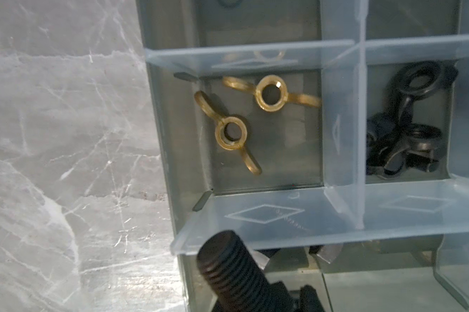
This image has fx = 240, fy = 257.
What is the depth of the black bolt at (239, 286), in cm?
6.9
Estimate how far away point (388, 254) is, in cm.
15.6
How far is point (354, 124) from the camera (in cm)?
8.5
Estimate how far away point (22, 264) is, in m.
0.16
